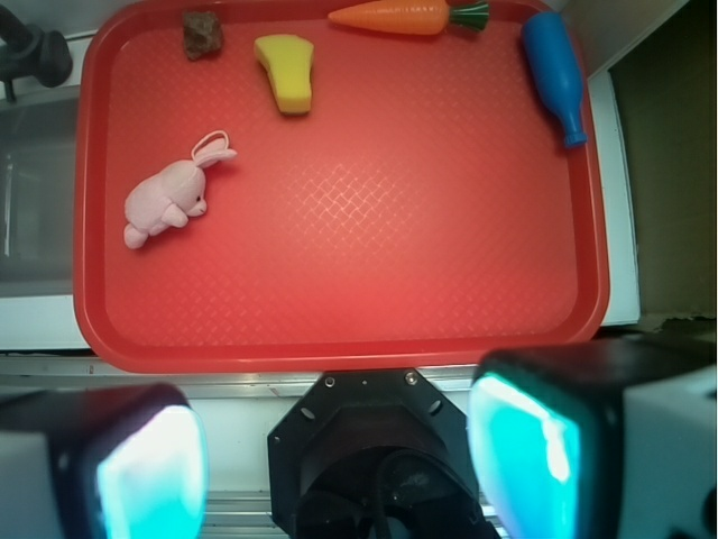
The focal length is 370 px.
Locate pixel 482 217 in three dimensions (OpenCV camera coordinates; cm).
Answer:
(11.2, -4.6, 29.1)

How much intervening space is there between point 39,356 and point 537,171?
434 millimetres

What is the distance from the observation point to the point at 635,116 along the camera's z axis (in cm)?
28.6

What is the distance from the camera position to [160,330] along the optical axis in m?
0.279

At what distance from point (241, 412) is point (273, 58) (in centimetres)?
26.7

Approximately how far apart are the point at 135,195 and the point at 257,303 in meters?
0.118

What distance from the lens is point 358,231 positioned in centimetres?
28.7

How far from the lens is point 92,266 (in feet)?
0.895

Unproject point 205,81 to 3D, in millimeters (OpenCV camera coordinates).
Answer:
(-109, -156, 291)

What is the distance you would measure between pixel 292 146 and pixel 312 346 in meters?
0.156

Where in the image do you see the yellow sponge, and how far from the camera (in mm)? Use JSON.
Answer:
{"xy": [286, 71], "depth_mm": 270}

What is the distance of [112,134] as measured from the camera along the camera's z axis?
0.287 m

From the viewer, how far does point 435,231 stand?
0.289 m

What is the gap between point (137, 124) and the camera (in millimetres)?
288

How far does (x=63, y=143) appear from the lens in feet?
0.968
